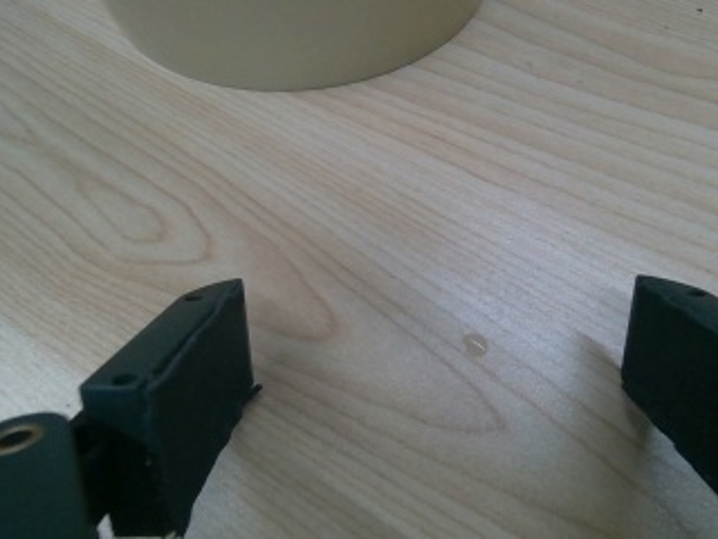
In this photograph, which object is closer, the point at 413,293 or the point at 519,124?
the point at 413,293

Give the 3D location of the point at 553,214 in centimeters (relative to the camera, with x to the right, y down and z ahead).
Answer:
(4.9, -1.4, 12.0)

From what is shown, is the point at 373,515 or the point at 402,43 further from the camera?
the point at 402,43

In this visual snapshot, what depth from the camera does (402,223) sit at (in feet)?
0.398

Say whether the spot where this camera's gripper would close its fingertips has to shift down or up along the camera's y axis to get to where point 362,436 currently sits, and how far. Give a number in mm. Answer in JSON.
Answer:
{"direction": "down", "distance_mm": 25}

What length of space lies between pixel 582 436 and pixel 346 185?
0.081 metres

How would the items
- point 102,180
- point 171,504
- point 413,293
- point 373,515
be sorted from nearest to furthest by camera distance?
point 171,504 < point 373,515 < point 413,293 < point 102,180

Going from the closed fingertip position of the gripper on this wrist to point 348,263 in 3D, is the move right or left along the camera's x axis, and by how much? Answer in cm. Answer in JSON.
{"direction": "left", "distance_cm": 2.0}

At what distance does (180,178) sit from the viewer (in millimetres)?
133

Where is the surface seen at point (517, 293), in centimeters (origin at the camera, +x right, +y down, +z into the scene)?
(3.7, 0.5, 11.0)

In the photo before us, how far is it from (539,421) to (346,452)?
39 mm

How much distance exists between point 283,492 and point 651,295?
75 mm

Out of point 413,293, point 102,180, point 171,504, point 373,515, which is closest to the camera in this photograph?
point 171,504

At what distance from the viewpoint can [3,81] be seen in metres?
0.156

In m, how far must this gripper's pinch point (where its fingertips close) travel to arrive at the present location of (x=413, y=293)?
0.006

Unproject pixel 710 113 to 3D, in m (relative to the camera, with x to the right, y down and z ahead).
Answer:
(0.102, -0.045, 0.133)

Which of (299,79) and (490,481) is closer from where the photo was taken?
(490,481)

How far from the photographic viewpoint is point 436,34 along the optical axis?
0.483 feet

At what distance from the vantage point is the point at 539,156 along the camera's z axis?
12.9 cm

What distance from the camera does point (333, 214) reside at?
0.407 feet

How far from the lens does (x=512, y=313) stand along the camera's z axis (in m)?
0.108

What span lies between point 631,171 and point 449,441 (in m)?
0.087

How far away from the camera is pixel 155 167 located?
5.32 inches

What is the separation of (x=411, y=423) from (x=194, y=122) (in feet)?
0.340

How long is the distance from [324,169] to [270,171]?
0.014 m

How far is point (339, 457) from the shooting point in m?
0.096

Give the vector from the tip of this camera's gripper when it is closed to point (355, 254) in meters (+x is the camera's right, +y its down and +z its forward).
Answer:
(-0.018, -0.012, 0.007)
